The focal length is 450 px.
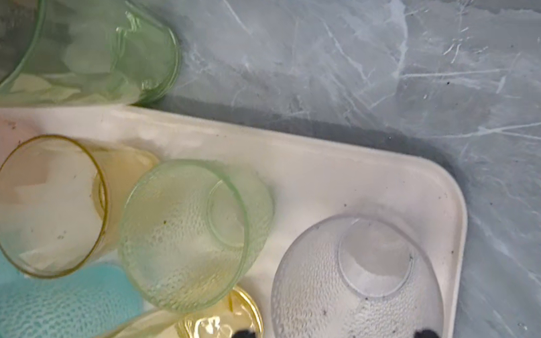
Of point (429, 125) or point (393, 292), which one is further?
point (429, 125)

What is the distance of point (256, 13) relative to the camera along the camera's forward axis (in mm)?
319

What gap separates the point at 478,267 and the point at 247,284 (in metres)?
0.153

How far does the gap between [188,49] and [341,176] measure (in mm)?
142

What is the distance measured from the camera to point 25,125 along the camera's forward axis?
1.191 feet

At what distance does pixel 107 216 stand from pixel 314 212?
0.123m

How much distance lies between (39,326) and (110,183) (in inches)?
2.82

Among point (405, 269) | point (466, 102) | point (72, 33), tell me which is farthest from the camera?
point (466, 102)

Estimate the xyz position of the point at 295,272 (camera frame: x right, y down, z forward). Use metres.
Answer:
(0.013, 0.042, 0.212)

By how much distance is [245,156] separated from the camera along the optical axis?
12.67 inches

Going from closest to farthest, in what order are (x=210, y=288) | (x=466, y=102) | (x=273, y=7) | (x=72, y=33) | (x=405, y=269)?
(x=405, y=269) → (x=72, y=33) → (x=210, y=288) → (x=466, y=102) → (x=273, y=7)

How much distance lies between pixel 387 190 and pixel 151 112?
17.0 cm

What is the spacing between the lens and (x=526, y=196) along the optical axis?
10.58 inches

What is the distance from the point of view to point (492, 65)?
0.270 metres

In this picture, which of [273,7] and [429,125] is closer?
[429,125]

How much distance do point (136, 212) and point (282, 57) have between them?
0.133 metres

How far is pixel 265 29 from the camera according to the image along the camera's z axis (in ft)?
1.042

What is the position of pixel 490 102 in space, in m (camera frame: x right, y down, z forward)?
(0.143, -0.040, 0.272)

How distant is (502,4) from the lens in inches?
10.44

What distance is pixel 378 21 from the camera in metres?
0.292

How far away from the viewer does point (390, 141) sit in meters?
0.294

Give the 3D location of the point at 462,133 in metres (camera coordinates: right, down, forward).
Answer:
(0.125, -0.021, 0.279)
